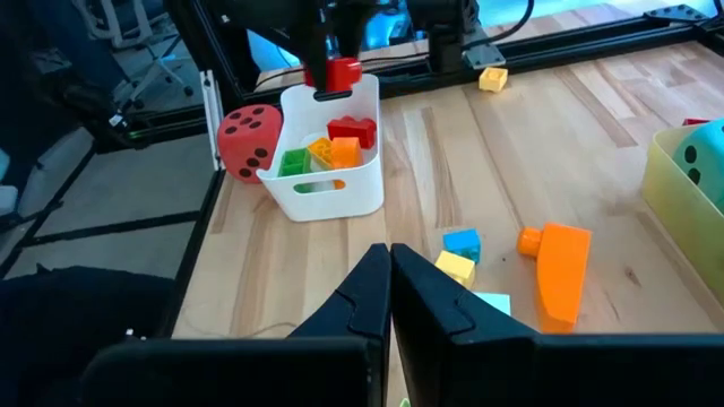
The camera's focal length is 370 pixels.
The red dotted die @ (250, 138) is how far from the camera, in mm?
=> 462 millimetres.
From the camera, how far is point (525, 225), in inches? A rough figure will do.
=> 15 inches.
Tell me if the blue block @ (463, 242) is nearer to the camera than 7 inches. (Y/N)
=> N.
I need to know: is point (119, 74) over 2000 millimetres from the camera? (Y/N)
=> Y.
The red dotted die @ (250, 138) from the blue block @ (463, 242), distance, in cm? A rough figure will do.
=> 29 centimetres.
